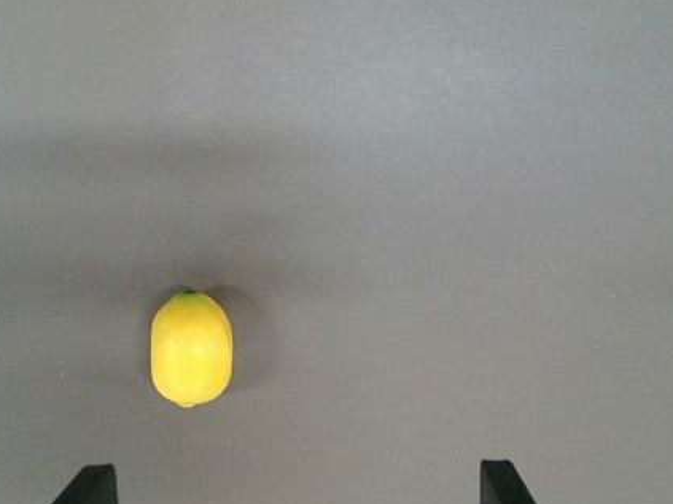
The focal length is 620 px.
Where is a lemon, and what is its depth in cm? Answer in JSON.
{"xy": [193, 333], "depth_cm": 44.1}
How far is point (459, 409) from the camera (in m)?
0.528
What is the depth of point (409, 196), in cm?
48.5
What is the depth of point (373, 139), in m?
0.473
